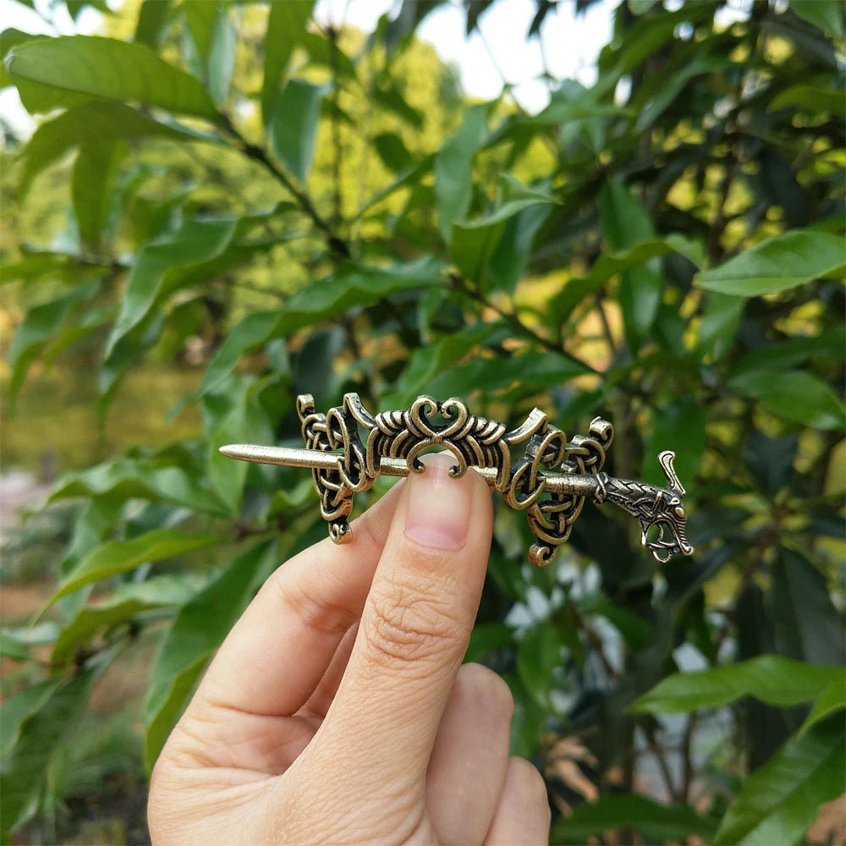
What depth does the camera see the metal sword-shaped pin at (487, 454) at? 22.9 centimetres
what length is the metal sword-shaped pin at (487, 454) 10.2 centimetres
